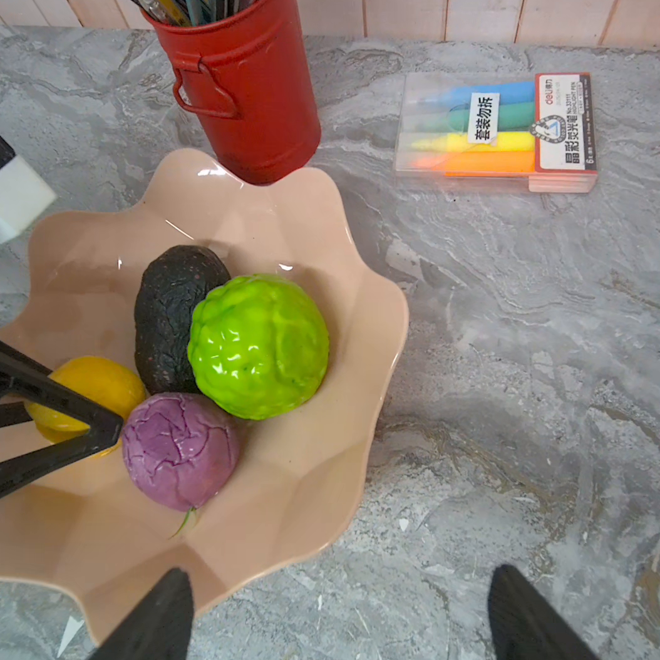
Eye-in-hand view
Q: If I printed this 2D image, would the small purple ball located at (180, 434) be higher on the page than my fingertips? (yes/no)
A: Yes.
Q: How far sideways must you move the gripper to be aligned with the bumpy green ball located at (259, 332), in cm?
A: 3.4 centimetres left.
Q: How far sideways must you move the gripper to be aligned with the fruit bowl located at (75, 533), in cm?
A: 13.1 centimetres left.
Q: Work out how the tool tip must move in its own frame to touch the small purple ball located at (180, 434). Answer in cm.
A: 7.5 centimetres left, then 4.1 centimetres down, then 10.7 centimetres forward.
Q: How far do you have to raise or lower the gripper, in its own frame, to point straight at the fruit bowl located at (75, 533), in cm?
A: 8.9 centimetres down.
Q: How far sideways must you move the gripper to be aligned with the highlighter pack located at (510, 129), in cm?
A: 12.8 centimetres right.
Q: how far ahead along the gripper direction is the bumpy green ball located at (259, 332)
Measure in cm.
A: 12.0 centimetres.
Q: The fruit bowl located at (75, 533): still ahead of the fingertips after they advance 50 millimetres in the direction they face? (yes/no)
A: Yes.
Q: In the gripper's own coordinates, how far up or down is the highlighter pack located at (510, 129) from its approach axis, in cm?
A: 8.5 centimetres up.
